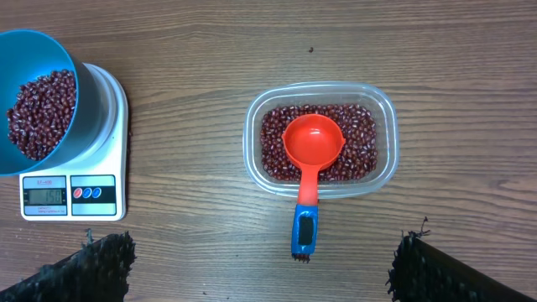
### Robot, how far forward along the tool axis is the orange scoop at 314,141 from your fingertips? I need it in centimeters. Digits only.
21.6

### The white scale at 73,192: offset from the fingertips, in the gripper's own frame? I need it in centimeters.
left by 26.7, down by 13.6 and forward by 23.9

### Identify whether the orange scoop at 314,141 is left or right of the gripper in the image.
right

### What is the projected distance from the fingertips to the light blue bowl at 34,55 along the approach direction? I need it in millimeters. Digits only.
290

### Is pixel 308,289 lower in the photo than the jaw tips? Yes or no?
yes

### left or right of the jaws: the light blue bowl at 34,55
left

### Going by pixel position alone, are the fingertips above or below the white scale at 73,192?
below

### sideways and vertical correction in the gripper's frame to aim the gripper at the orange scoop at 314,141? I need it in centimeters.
right by 5.3 and down by 4.9

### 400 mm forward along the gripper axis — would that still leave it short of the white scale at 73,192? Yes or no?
no

